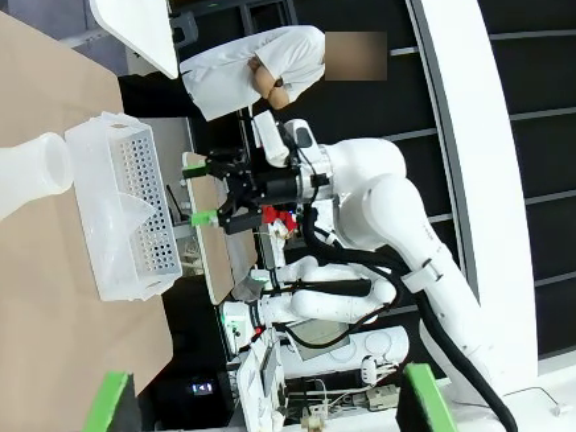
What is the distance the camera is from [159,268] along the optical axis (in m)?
0.867

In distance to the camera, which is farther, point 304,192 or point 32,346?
point 304,192

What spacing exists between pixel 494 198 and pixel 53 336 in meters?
4.402

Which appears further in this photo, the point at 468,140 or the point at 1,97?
the point at 468,140

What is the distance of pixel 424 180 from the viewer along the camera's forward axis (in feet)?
15.147

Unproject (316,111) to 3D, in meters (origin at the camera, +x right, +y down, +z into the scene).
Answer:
(0.288, -1.050, 4.733)

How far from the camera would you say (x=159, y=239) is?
2.858ft

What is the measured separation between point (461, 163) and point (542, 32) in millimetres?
1684

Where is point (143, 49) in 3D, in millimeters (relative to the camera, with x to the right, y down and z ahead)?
(-357, -421, 1114)

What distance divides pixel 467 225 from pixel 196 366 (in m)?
3.271

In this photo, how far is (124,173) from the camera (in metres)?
0.857

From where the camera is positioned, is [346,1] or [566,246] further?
[346,1]

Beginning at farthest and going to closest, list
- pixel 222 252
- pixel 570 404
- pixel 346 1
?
pixel 346 1, pixel 570 404, pixel 222 252

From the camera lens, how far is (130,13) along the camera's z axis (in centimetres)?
105.8

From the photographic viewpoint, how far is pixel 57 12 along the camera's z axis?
244.0 cm

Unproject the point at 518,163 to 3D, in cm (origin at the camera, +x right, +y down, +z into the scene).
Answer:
(222.7, -53.5, 425.6)

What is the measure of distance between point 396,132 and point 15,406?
14.986 ft

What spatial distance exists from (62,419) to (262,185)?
1.375 ft

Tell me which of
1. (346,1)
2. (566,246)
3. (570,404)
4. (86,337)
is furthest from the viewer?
(346,1)

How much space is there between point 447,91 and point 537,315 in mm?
2368

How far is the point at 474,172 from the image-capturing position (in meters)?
4.313

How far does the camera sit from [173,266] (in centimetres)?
86.5

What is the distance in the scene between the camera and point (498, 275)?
14.096 ft
